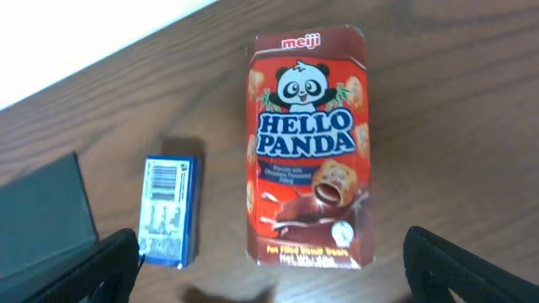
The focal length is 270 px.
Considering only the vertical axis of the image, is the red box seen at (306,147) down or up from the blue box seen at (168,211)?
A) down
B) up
B) up

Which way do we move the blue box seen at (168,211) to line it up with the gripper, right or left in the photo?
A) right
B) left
A) right

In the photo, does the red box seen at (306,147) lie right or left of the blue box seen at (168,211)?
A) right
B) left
A) right

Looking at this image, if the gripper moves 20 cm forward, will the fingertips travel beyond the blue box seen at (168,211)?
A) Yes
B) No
A) Yes

